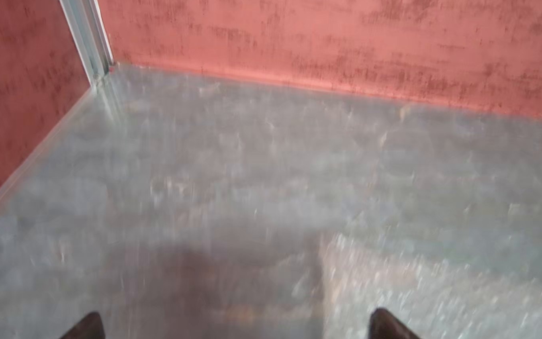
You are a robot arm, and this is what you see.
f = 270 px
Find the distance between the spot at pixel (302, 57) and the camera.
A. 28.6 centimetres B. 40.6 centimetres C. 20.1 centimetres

B. 40.6 centimetres

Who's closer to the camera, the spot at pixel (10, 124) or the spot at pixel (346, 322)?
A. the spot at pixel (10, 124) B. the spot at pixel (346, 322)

B. the spot at pixel (346, 322)

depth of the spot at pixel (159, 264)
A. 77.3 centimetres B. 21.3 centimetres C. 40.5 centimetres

B. 21.3 centimetres

